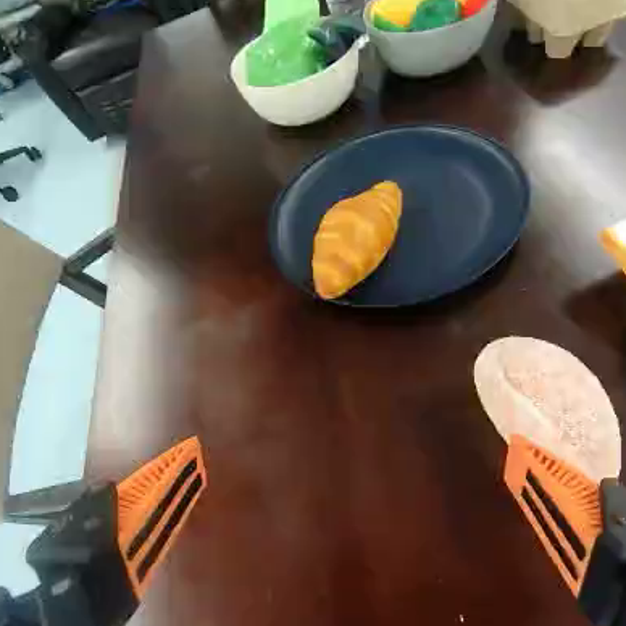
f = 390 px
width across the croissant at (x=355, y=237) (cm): 6.5
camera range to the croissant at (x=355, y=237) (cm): 32.8
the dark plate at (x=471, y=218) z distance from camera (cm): 37.1
